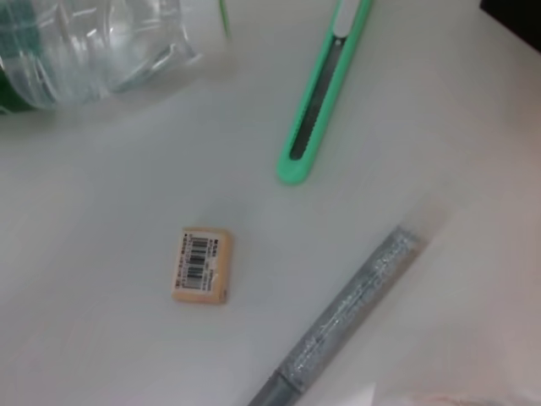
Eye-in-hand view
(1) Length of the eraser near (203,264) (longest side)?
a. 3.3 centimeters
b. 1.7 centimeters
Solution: a
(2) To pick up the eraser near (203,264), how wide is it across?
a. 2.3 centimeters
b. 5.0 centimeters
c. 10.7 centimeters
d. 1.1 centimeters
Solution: a
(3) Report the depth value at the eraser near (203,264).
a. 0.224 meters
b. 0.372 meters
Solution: a
